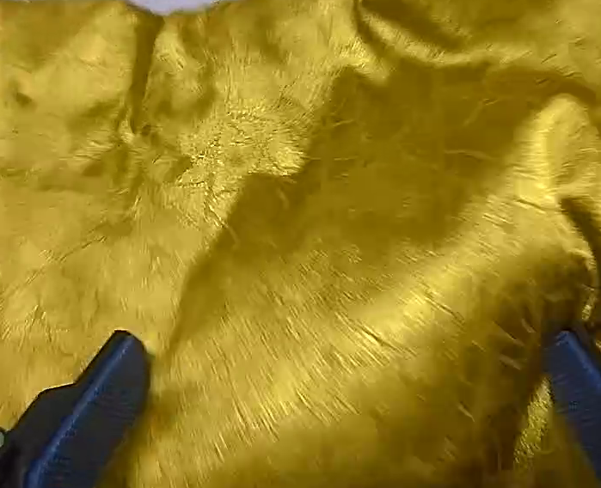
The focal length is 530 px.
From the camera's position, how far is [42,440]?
0.246 ft

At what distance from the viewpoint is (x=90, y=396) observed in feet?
0.290

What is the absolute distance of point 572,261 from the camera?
0.114 meters

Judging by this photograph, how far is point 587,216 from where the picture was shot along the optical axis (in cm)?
11.7

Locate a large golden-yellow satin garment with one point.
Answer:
(392,155)

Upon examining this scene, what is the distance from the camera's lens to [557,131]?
121mm

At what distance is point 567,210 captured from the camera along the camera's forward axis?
11.8 centimetres

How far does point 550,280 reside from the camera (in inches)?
4.48

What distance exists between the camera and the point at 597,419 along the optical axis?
8.1cm
